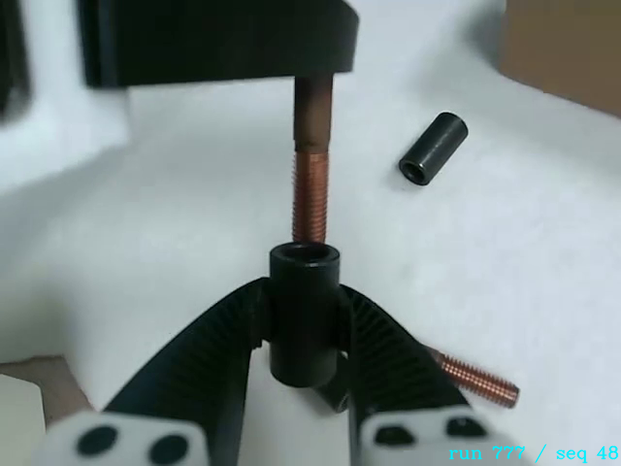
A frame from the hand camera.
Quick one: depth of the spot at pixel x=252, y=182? 23.9 cm
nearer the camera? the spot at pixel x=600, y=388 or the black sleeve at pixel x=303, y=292 the black sleeve at pixel x=303, y=292
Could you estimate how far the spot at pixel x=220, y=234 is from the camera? 22.5 cm
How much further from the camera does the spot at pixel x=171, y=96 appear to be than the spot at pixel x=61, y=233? 4.3 cm
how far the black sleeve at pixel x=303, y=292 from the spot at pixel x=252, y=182 13.0 cm
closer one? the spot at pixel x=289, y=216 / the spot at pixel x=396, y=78 the spot at pixel x=289, y=216
